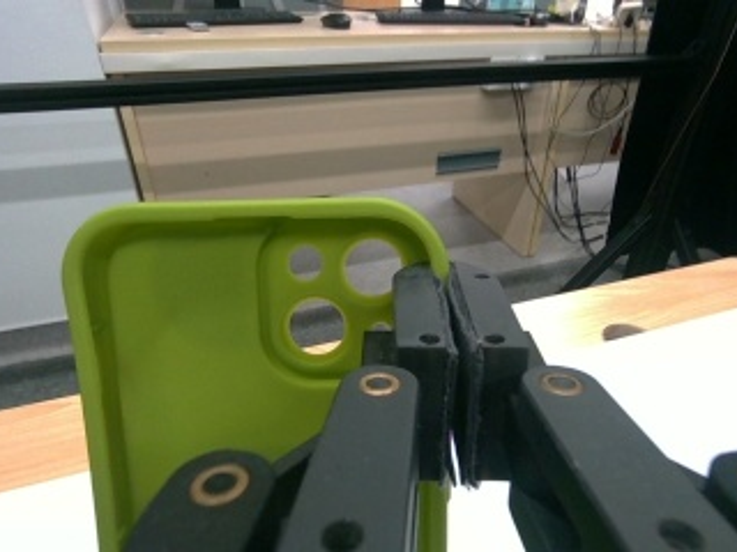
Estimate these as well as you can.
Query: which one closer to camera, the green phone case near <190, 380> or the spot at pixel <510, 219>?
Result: green phone case near <190, 380>
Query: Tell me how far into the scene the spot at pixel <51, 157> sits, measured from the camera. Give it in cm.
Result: 114.7
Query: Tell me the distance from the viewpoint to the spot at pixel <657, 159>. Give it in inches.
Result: 52.4
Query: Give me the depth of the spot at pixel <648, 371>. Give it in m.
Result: 0.384
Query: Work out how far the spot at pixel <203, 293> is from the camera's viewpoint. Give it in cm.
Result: 11.0
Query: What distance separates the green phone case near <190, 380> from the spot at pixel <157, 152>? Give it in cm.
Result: 127.3
